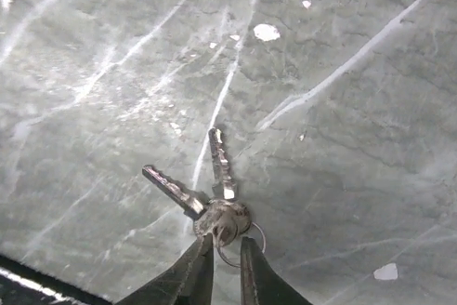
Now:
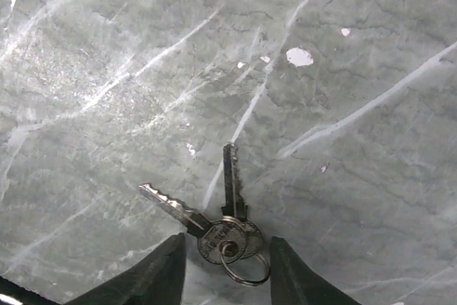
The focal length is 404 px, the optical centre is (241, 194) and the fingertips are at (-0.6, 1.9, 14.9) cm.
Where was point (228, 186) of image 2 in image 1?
[216, 167]
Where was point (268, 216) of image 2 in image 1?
[255, 187]
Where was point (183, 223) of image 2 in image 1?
[180, 205]
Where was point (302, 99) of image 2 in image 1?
[273, 71]
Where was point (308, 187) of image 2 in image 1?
[289, 156]
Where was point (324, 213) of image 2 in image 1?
[308, 180]
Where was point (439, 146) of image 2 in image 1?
[411, 105]
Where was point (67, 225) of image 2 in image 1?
[73, 210]
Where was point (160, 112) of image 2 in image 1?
[145, 96]
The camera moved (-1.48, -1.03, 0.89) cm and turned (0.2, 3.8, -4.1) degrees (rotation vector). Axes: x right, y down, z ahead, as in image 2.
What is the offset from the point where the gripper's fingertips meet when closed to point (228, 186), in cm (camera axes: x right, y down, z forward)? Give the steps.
Same point in image 1: (216, 167)
Lens distortion: small
Corrected for the turn = (216, 167) rotated by (-0.2, -3.8, 4.1) degrees = (191, 166)
Shift in x = 191 - 228 = -37 px
Pixels from centre = 191 - 241 = -50 px
Depth = (focal length · move right - pixels from centre · move ahead) / shift = (404 · (-1.48) - (-50) · 0.89) / (-37) = (-597.92 - (-44.5)) / (-37) = -553.42 / (-37) = 15.0 cm
Right of the camera = (x - centre x) · depth / focal length = (228 - 241) · 15.0 / 404 = -0.5 cm
Down from the camera = (y - centre y) · depth / focal length = (186 - 194) · 15.0 / 404 = -0.3 cm
From the fingertips = (right, down, depth) - fingertips = (-0.5, -0.3, 15.0) - (-0.6, 1.9, 14.9) = (0.1, -2.2, 0.1) cm
Would closing now pinch that exact spot? no
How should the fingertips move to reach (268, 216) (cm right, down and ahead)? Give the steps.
Same point in image 1: (255, 187)
Lens distortion: small
Corrected for the turn = (255, 187) rotated by (-0.2, -3.8, 4.1) degrees = (229, 188)
Shift in x = 229 - 268 = -39 px
Pixels from centre = 229 - 241 = -12 px
Depth = (focal length · move right - pixels from centre · move ahead) / shift = (404 · (-1.48) - (-12) · 0.89) / (-39) = (-597.92 - (-10.68)) / (-39) = -587.24 / (-39) = 15.1 cm
Right of the camera = (x - centre x) · depth / focal length = (268 - 241) · 15.1 / 404 = 1.0 cm
Down from the camera = (y - centre y) · depth / focal length = (216 - 194) · 15.1 / 404 = 0.8 cm
From the fingertips = (right, down, depth) - fingertips = (1.0, 0.8, 15.1) - (-0.6, 1.9, 14.9) = (1.6, -1.1, 0.2) cm
Would closing now pinch that exact spot? maybe
